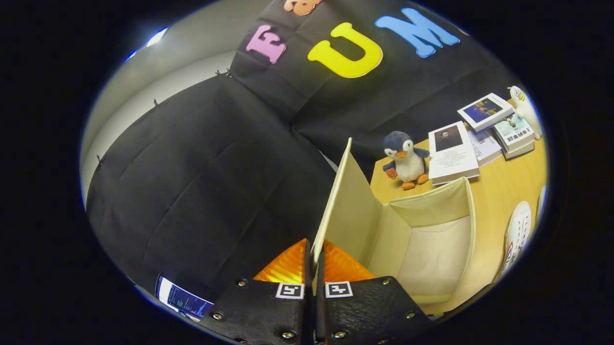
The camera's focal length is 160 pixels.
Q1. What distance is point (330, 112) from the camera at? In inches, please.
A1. It's about 33.6in away.

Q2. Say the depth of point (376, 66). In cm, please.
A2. That's 52.5cm.

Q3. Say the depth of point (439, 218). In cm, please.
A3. 28.1cm from the camera.

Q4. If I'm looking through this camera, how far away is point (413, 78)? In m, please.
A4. I'd say 0.475m.

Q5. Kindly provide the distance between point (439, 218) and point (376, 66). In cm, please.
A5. roughly 73.5cm

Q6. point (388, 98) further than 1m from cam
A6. no

